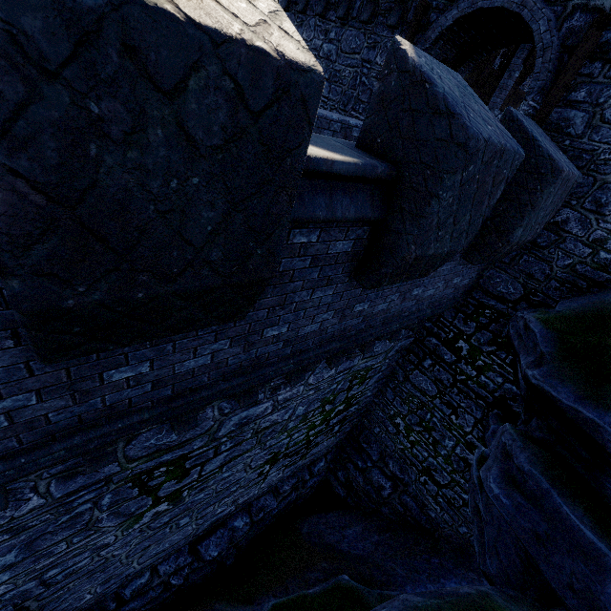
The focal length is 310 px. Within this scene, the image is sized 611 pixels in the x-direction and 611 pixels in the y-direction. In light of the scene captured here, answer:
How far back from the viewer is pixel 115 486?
4.48 m

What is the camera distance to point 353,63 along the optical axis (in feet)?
29.0

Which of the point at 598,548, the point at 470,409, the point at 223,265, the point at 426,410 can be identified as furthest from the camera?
the point at 426,410

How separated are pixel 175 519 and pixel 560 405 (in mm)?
7528

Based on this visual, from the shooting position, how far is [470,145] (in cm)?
257

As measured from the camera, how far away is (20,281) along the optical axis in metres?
1.24

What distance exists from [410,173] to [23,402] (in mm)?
3702

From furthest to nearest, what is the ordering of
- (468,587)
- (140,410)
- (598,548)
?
1. (468,587)
2. (598,548)
3. (140,410)

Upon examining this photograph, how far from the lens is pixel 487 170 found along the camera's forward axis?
301 cm

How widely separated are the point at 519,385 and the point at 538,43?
20.8ft

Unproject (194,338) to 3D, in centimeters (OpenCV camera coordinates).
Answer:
(-102, 30, 280)

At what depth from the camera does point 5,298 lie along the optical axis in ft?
5.61

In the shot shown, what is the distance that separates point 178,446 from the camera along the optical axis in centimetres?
482

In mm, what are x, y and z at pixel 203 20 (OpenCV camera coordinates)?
(-370, -1037, 1111)

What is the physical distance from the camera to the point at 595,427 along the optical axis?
3.53 meters

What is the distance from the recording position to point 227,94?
4.16 feet

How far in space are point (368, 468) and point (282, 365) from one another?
915 cm

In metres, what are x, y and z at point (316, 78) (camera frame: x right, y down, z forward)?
(0.05, -1.07, 1.45)

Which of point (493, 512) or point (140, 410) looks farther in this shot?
point (493, 512)

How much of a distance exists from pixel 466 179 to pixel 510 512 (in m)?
4.10

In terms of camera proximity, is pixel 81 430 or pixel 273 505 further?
pixel 273 505

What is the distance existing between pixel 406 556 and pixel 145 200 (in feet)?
37.7

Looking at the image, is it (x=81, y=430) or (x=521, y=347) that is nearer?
(x=81, y=430)
